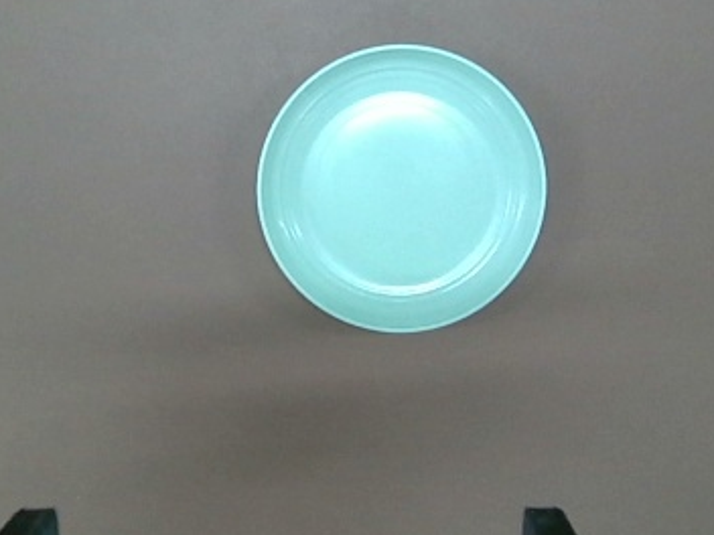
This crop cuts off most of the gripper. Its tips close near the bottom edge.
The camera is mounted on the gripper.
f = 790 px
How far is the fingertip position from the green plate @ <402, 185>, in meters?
0.405 meters

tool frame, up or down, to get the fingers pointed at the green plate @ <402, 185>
up

